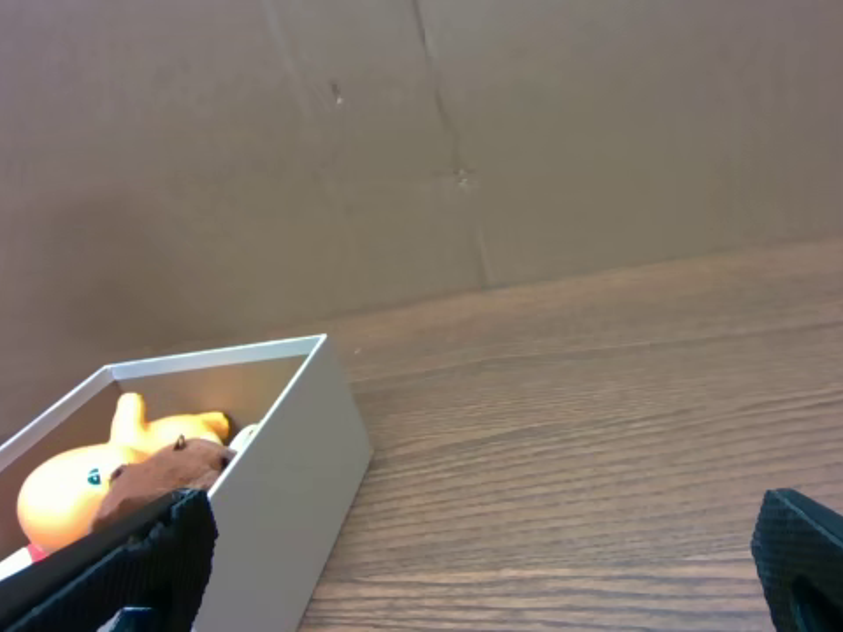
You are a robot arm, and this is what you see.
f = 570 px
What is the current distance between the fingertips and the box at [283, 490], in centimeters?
Around 24.1 cm.
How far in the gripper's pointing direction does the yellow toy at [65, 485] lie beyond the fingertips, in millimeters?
Around 164 mm.
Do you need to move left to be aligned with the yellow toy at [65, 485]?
Yes.
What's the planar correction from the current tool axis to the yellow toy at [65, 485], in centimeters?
Left: 22.1 cm / down: 13.8 cm.
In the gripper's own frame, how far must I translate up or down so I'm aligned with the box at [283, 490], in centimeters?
Down: 14.2 cm.
